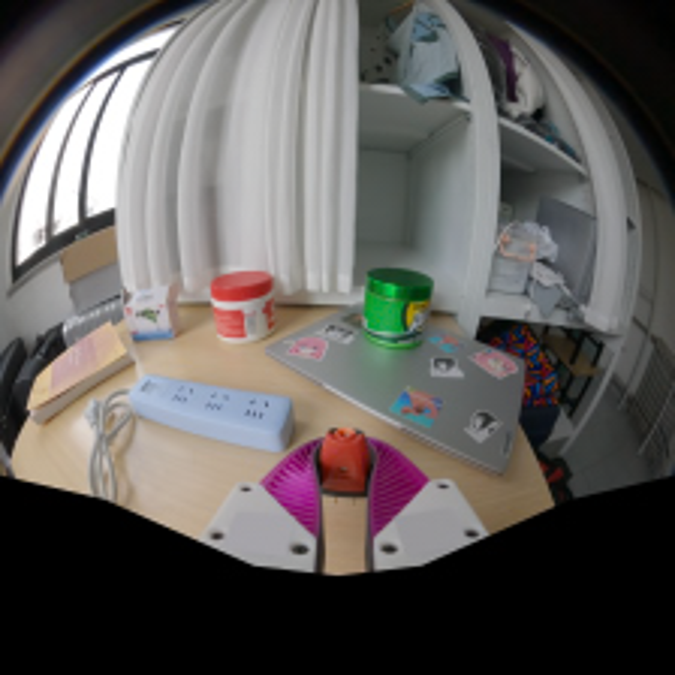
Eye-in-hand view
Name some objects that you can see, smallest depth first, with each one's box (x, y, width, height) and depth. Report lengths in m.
1. blue power strip: [130, 377, 162, 75], 0.208 m
2. silver laptop: [265, 304, 259, 169], 0.259 m
3. green jar: [365, 268, 69, 82], 0.312 m
4. white jar with red lid: [211, 271, 63, 73], 0.343 m
5. small white box: [124, 283, 54, 58], 0.353 m
6. clear plastic bag: [518, 220, 39, 42], 0.442 m
7. colorful patterned bag: [488, 325, 72, 82], 0.557 m

